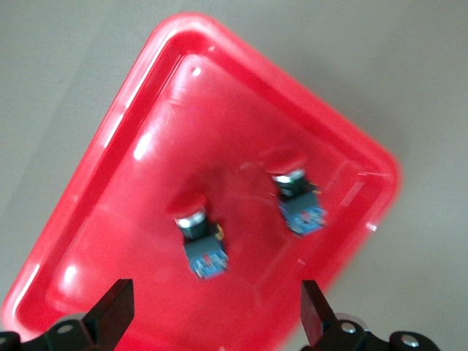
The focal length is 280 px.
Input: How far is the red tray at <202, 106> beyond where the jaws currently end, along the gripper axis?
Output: It's 102 millimetres.
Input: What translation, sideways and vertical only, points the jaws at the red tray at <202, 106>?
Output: Go 21 millimetres to the left and 119 millimetres up.
